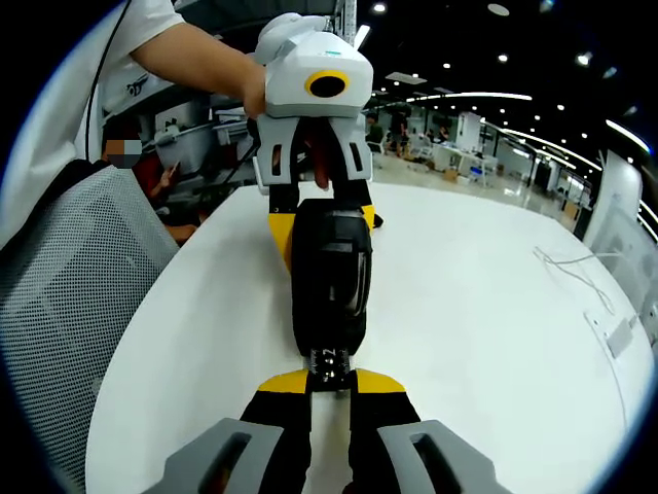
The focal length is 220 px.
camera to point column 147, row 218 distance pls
0.215 meters
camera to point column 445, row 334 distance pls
0.157 meters
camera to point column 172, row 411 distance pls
0.093 meters
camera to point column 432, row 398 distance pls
0.113 meters
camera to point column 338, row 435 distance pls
0.099 meters
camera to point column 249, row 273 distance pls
0.220 meters
